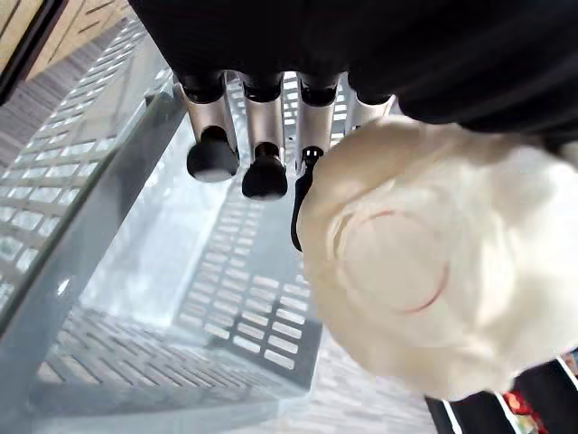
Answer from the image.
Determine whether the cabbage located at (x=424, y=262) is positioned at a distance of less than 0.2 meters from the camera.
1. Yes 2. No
1
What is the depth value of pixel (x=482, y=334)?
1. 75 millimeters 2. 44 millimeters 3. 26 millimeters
1
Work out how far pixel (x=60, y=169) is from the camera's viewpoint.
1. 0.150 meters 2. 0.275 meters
1
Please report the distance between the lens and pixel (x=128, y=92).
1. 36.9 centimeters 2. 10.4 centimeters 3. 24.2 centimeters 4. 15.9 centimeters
4
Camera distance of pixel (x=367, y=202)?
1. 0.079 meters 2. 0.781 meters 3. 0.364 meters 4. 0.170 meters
1
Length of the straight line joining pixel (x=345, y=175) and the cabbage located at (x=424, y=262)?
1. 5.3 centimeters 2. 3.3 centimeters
2
